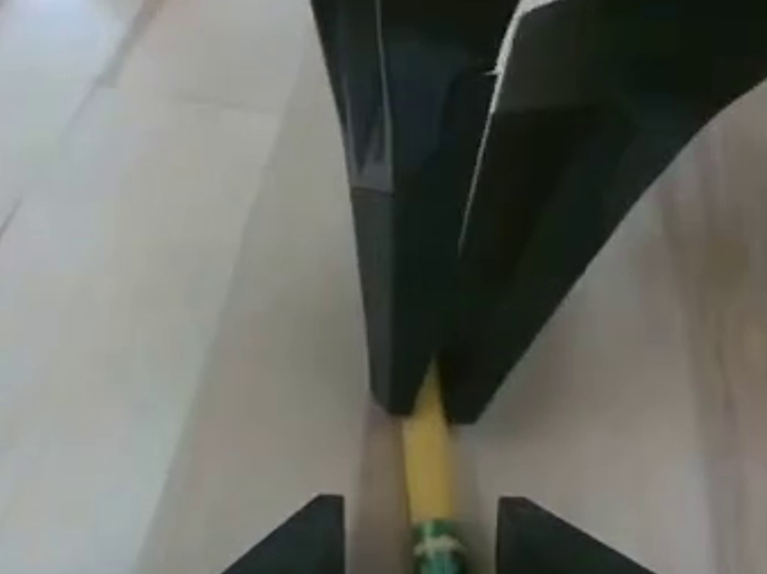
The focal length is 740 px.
Operator: The yellow pencil at pixel x=443, y=572 — how much sideways and how much up or down to line up?
Robot: right by 0.3 cm and down by 0.6 cm
